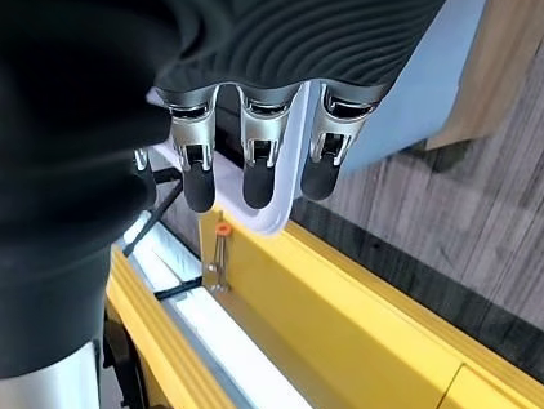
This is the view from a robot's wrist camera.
> How far from the camera would you say the surface at (378,361) is, in cm? Round it.
The depth is 69 cm.
> how far away is the surface at (509,169) from the surface at (423,241)
Report lengths in cm. Round it.
The distance is about 19 cm.
> In this picture, how far from the camera is the surface at (423,241), in cm? Round it.
That's 76 cm.
> Depth-wise, which is further back, the surface at (57,332) or the surface at (509,169)?
The surface at (509,169) is deeper.
> depth of the surface at (362,347)
Report lengths in cm. Round it.
It's roughly 71 cm from the lens.
> Measure the straight-line distance from the surface at (360,18) to the surface at (57,332). Report lengths in cm. Round it.
7 cm
> What is the range offset of the surface at (420,349) behind the surface at (360,18), in cm? Round it.
The surface at (420,349) sits 53 cm further back.
